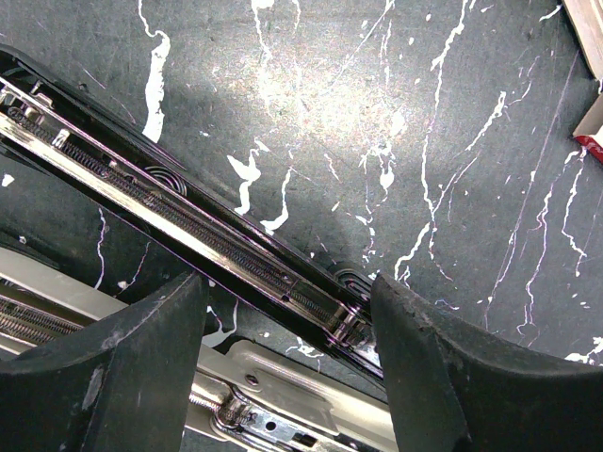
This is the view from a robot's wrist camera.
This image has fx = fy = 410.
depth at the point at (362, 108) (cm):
15.7
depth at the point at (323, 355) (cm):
18.0
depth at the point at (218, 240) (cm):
14.9
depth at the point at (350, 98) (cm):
15.5
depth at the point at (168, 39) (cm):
13.7
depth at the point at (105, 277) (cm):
15.2
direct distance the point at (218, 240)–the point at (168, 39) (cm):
7.1
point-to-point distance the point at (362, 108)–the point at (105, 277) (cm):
11.7
